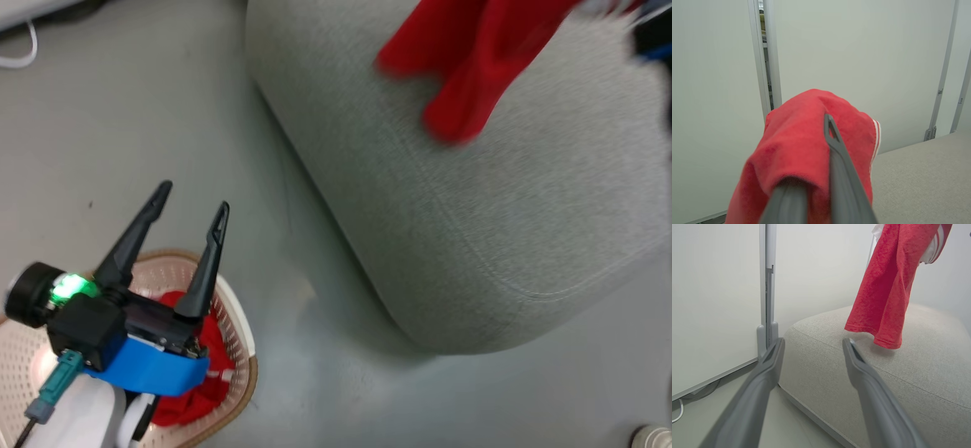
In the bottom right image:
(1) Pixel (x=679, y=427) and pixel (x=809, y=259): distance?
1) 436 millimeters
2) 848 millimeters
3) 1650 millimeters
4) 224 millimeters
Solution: 2
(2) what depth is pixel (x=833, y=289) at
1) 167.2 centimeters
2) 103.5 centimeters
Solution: 2
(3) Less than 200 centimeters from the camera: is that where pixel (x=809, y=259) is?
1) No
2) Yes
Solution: 2
